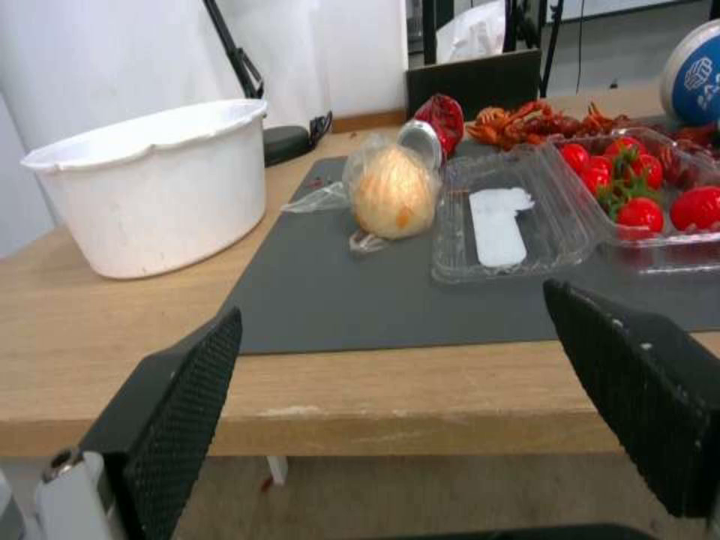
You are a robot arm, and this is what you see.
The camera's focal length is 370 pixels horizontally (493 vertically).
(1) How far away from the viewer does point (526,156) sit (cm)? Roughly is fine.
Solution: That's 38 cm.
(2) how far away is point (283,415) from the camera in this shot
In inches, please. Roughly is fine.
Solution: That's 8 in.
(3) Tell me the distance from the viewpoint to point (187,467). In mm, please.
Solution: Close to 85 mm.
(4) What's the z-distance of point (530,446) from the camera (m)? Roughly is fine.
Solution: About 0.17 m from the camera.
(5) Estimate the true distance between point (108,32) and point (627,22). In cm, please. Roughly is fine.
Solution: They're about 279 cm apart.
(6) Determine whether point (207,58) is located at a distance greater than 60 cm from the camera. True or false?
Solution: True
